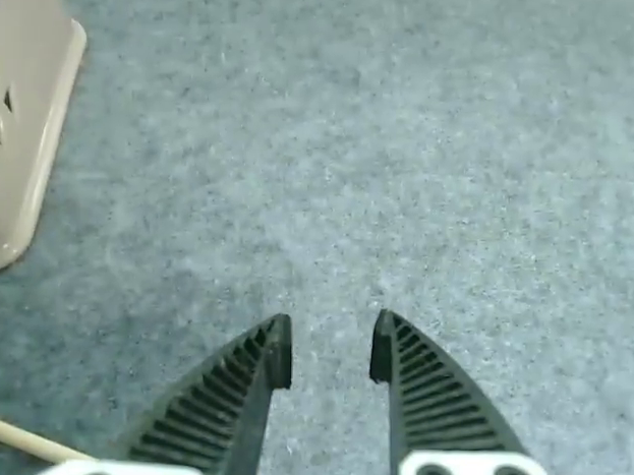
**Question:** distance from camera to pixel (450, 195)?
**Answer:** 22.3 cm

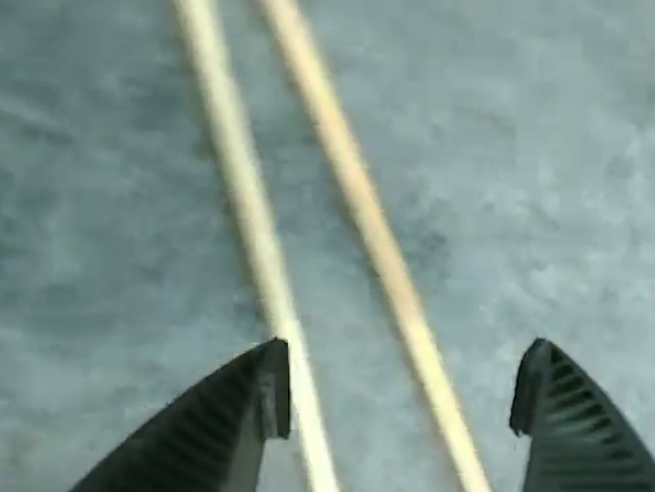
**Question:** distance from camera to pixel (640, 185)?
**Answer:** 16.1 cm

